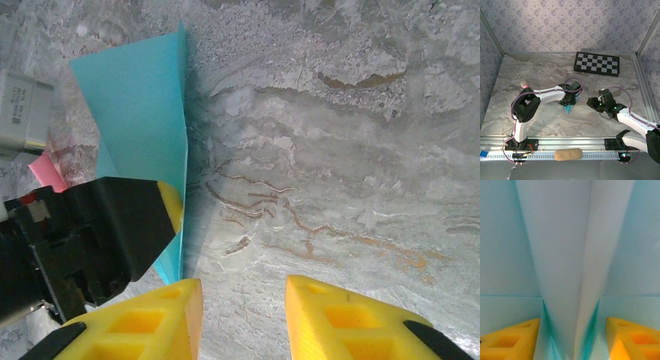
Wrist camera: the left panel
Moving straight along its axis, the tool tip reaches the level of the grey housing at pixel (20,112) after 8.4 centimetres.
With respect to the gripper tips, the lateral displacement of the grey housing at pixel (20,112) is 11.7 centimetres to the left.
